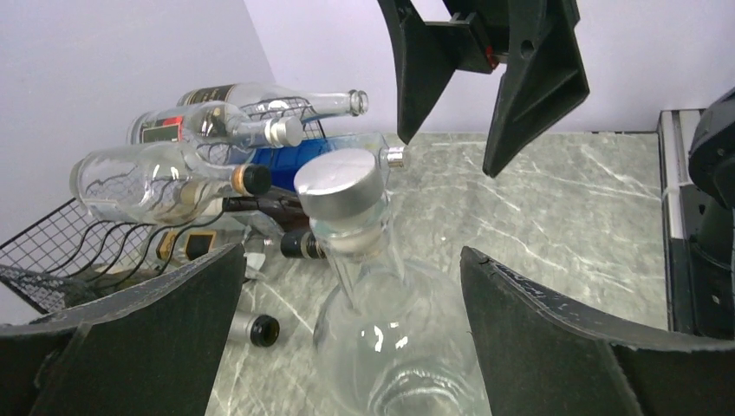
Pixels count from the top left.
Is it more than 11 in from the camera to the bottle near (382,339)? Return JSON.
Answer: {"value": false}
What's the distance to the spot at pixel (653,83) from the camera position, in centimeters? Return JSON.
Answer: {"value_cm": 52}
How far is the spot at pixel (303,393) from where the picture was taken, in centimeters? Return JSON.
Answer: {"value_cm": 33}
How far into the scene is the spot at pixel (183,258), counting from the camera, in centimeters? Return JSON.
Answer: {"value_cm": 45}
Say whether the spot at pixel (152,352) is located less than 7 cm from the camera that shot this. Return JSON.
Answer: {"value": false}
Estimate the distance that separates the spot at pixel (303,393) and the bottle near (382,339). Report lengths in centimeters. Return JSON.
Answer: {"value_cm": 20}
